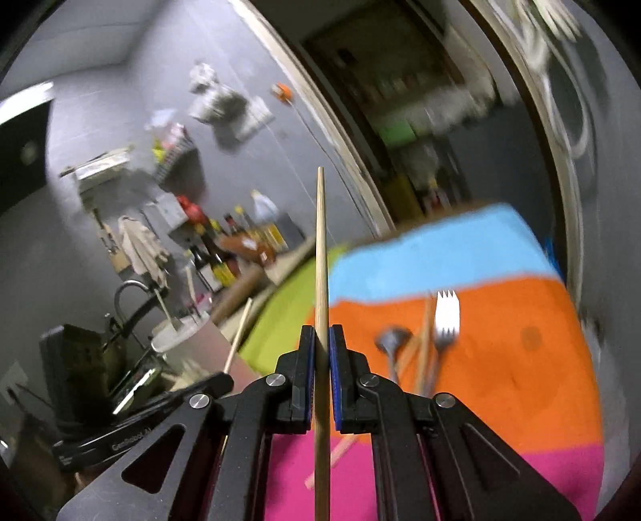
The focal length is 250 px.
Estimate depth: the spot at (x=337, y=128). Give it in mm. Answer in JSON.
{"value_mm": 703}
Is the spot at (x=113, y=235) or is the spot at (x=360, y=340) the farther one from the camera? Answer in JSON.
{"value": "spot at (x=113, y=235)"}
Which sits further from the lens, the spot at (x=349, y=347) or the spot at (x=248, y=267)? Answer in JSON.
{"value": "spot at (x=248, y=267)"}
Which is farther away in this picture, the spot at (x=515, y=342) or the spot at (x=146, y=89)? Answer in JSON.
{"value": "spot at (x=146, y=89)"}
